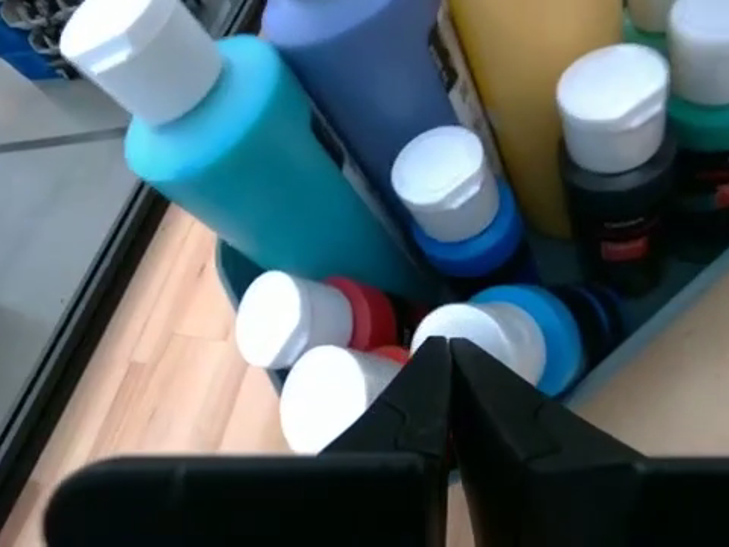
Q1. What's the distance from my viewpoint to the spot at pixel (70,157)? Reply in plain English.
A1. The camera is separated from the spot at pixel (70,157) by 100.1 inches.

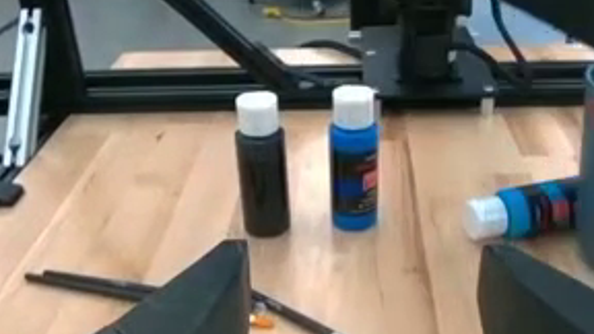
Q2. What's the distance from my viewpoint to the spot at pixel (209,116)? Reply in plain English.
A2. The camera is separated from the spot at pixel (209,116) by 26.0 inches.

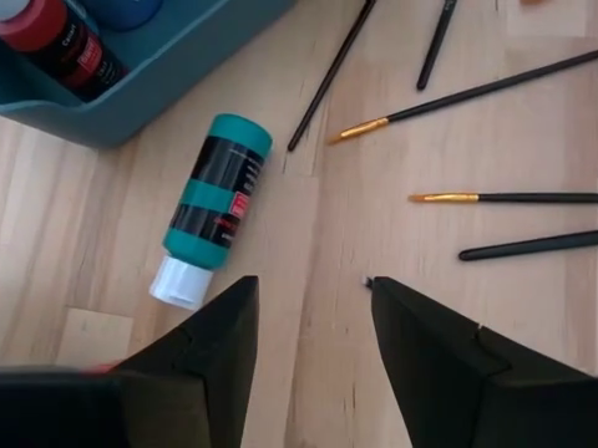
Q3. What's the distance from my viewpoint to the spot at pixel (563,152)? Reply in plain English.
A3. The camera is separated from the spot at pixel (563,152) by 8.3 inches.

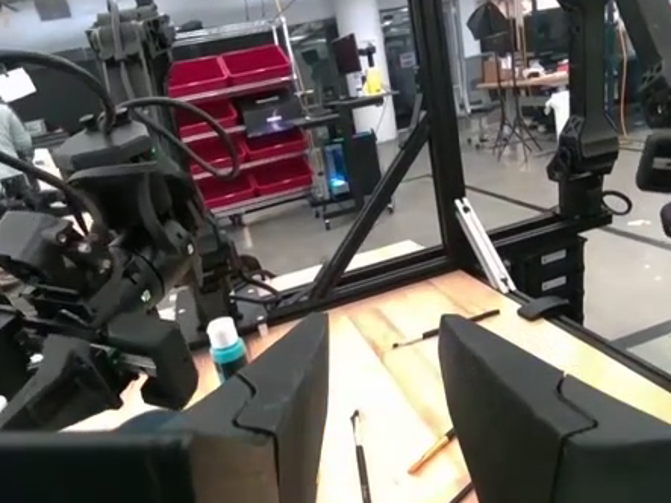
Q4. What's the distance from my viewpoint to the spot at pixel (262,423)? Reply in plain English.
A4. The camera is separated from the spot at pixel (262,423) by 2.4 inches.

